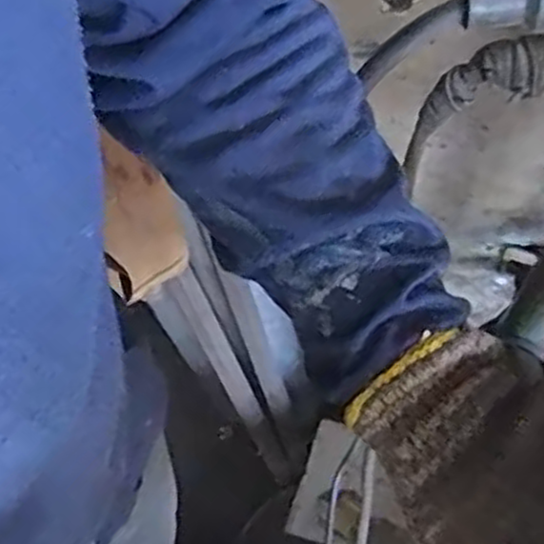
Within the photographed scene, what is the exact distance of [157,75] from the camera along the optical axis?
0.972ft

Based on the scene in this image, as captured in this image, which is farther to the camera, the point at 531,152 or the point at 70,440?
the point at 531,152

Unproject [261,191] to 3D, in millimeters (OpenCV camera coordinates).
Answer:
(-4, -33, 301)

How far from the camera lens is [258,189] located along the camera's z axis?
0.987ft

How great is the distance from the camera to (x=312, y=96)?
0.300m

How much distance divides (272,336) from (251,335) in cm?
2.8

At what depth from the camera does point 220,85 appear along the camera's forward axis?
0.296 metres

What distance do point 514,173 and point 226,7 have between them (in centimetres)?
58.0

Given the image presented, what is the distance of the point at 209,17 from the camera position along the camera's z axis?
28.5 centimetres

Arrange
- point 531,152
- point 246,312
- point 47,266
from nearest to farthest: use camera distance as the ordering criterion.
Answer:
point 47,266
point 531,152
point 246,312

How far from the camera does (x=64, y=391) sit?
11.06 inches

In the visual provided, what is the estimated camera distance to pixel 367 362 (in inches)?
11.55

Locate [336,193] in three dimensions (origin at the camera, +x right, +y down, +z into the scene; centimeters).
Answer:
(2.6, -3.2, 30.0)

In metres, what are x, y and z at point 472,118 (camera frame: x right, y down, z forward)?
(0.193, -0.148, 0.711)

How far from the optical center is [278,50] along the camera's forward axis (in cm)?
29.5

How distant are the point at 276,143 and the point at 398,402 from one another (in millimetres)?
110

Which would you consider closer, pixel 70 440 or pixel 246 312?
pixel 70 440

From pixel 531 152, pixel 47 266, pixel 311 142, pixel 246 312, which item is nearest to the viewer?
pixel 47 266

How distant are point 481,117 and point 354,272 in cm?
47.3

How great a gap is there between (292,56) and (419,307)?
0.111 metres

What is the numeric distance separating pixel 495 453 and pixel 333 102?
0.148m

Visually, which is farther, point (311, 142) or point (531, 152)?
point (531, 152)

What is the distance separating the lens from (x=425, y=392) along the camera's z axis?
0.282 m
